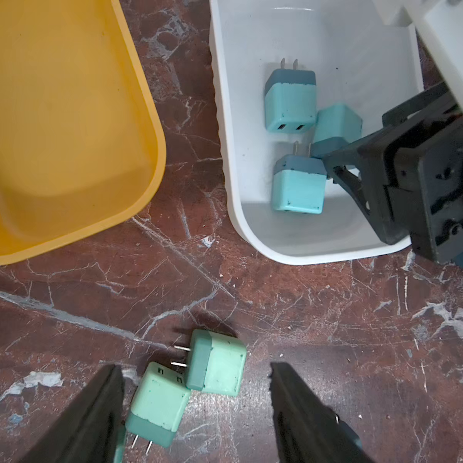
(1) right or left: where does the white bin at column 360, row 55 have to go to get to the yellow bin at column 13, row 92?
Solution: left
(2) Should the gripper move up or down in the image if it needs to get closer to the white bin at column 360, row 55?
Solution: up
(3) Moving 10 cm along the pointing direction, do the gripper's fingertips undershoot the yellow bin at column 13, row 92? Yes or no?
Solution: yes
